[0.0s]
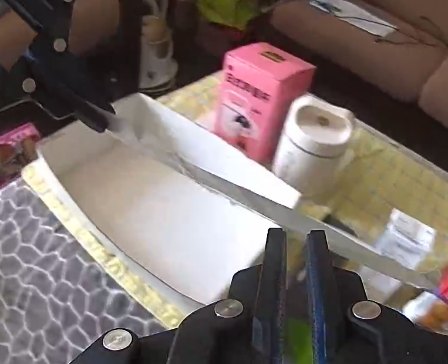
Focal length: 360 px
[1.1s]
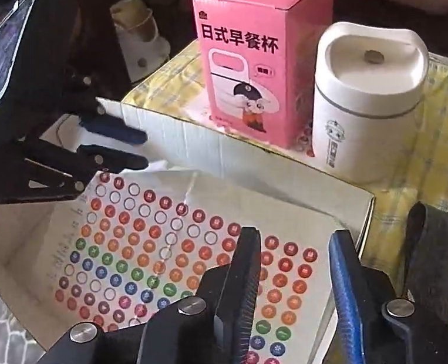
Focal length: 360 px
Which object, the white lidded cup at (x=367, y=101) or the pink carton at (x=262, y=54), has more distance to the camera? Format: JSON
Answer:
{"answer": "pink carton"}
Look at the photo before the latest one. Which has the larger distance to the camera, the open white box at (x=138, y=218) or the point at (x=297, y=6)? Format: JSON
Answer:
{"answer": "point at (x=297, y=6)"}
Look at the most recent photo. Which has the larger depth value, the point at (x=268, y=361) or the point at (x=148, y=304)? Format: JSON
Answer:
{"answer": "point at (x=148, y=304)"}
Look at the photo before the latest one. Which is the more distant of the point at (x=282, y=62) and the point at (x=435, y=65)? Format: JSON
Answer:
{"answer": "point at (x=435, y=65)"}
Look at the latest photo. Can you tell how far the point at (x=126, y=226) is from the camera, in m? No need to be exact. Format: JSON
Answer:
{"answer_m": 0.33}
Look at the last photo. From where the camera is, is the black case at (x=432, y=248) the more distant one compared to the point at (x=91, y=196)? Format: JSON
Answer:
{"answer": false}
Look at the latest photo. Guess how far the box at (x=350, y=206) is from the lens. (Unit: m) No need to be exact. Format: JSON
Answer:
{"answer_m": 0.25}
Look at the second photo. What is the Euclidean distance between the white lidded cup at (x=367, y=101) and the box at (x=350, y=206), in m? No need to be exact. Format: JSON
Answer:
{"answer_m": 0.08}
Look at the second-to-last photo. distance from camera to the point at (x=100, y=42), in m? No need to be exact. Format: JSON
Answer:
{"answer_m": 0.97}
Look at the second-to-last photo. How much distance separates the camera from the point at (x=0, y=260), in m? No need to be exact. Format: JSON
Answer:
{"answer_m": 0.39}
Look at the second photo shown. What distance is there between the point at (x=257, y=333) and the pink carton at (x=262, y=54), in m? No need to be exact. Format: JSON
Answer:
{"answer_m": 0.23}
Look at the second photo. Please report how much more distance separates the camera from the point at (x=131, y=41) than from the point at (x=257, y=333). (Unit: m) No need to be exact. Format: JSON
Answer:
{"answer_m": 0.86}
